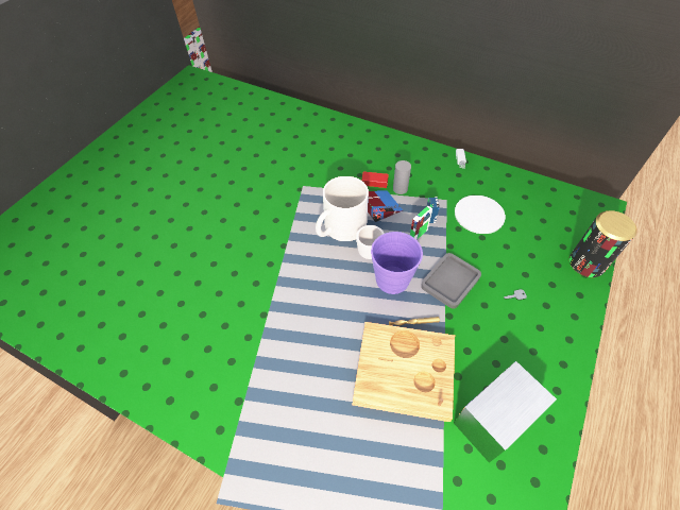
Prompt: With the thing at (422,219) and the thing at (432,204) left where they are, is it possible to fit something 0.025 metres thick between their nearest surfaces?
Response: Nope

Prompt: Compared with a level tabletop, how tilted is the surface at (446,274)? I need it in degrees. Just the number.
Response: 0

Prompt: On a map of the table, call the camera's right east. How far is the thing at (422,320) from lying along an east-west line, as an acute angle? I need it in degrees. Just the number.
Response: 5

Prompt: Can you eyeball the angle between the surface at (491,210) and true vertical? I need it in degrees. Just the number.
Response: 90

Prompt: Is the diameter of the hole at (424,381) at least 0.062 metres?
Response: Nope

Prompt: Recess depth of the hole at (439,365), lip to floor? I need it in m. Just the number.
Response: 0.012

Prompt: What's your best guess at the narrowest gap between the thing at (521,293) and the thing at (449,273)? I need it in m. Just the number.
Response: 0.054

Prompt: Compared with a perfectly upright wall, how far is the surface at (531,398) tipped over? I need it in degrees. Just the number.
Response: 90

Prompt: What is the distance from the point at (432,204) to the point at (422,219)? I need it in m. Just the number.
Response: 0.054

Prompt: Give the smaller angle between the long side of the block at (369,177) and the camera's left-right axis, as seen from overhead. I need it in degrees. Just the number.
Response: 9

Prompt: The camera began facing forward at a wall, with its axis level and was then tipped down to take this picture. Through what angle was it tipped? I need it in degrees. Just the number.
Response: 54

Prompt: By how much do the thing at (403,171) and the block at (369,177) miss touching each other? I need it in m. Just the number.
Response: 0.013

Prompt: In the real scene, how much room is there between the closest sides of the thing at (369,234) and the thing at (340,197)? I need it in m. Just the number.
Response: 0.009

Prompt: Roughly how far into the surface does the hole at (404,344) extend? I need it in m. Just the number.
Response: 0.018

